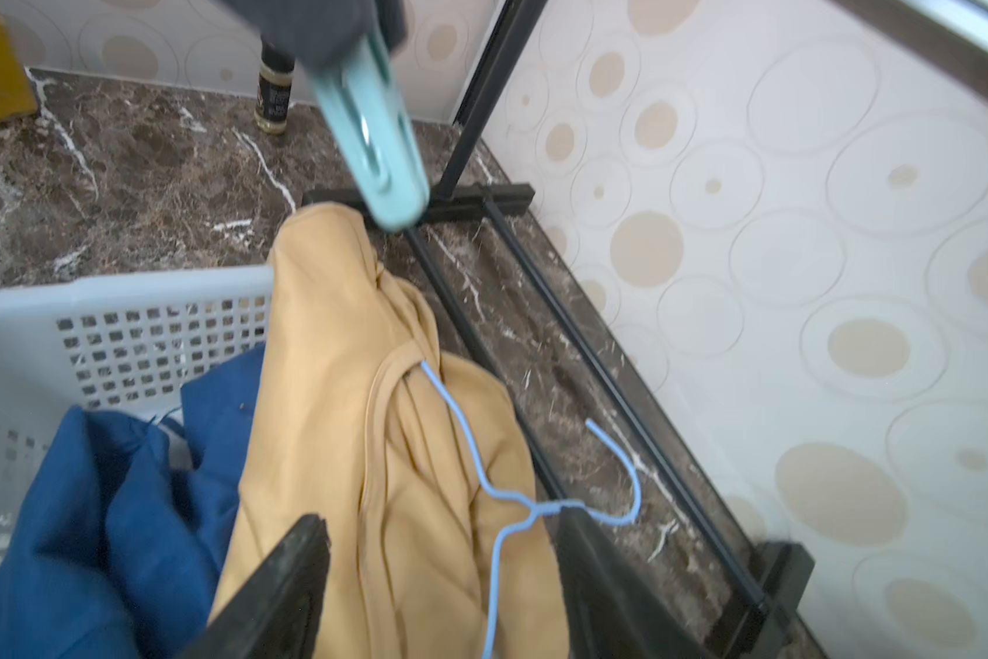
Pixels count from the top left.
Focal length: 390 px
Aligning with the teal clothespin at x=356, y=87. Lateral correction? Vertical correction? Round it. Use a full sentence. The offset is 2 centimeters to the left and 9 centimeters up.
how much further forward from fingertips to the teal clothespin at x=356, y=87
Round it. Tell me briefly. 3 centimeters or so.
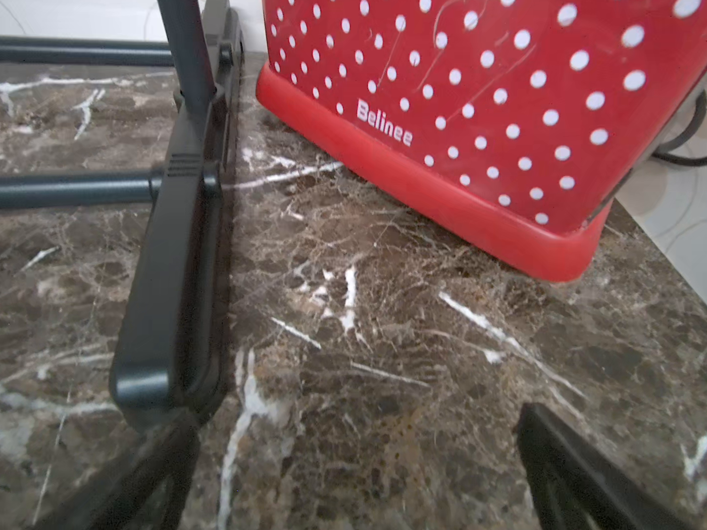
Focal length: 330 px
Aligning with the red polka-dot toaster at x=489, y=71. Lateral correction? Vertical correction? Round it. Use a full sentence. The offset is 6 centimeters to the right and 8 centimeters up.
how much further forward from fingertips to the red polka-dot toaster at x=489, y=71
Round it. Tell me briefly. 11 centimeters or so.
